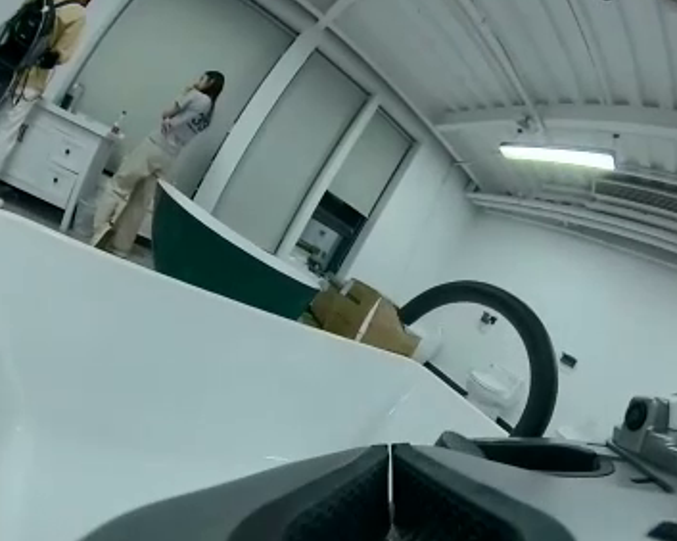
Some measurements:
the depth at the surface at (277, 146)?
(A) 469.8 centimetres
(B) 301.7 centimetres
(B) 301.7 centimetres
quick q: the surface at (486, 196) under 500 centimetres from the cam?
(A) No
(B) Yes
(B) Yes
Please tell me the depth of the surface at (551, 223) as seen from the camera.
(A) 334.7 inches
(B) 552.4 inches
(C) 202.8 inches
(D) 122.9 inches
(D) 122.9 inches
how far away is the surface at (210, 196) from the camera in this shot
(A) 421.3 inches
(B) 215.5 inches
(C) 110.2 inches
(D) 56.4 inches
(C) 110.2 inches
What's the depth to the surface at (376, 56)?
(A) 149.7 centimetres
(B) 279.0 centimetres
(B) 279.0 centimetres
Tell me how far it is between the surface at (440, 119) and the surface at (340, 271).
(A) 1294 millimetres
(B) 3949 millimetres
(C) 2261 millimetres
(C) 2261 millimetres
